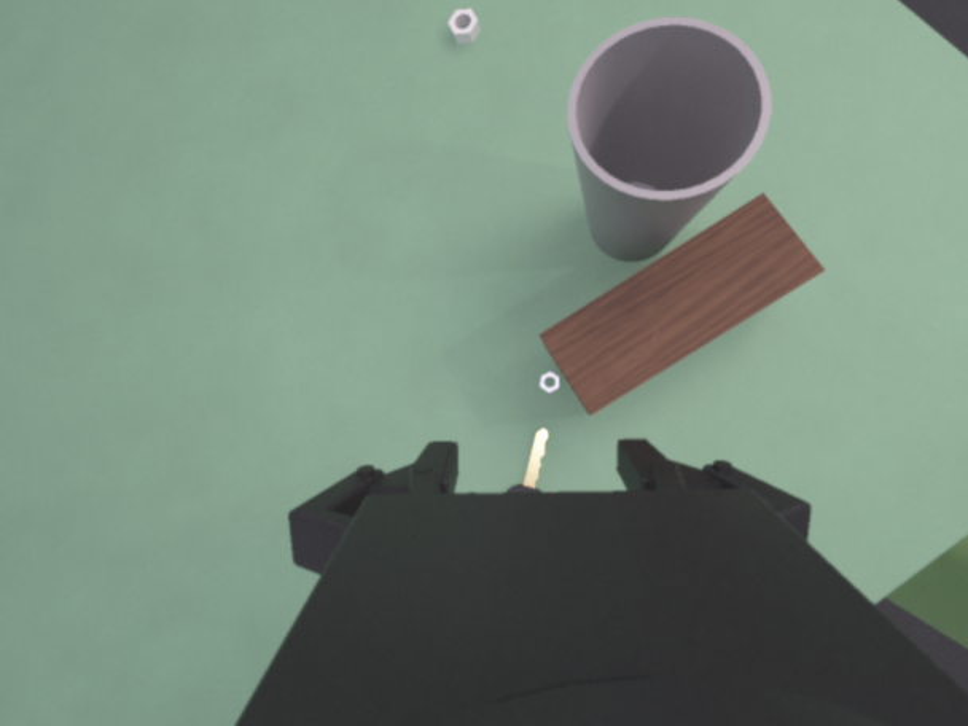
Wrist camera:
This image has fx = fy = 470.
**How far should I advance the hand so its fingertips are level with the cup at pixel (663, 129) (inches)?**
Something like 3 inches.

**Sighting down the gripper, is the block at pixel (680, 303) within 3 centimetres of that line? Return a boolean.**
False

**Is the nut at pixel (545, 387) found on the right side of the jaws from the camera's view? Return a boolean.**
True

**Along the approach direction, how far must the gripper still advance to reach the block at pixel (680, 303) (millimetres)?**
Roughly 65 millimetres.

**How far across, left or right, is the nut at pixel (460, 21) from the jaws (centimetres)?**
Around 4 centimetres to the left.

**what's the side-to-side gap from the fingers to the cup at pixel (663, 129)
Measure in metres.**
Roughly 0.06 metres to the right for the cup at pixel (663, 129).

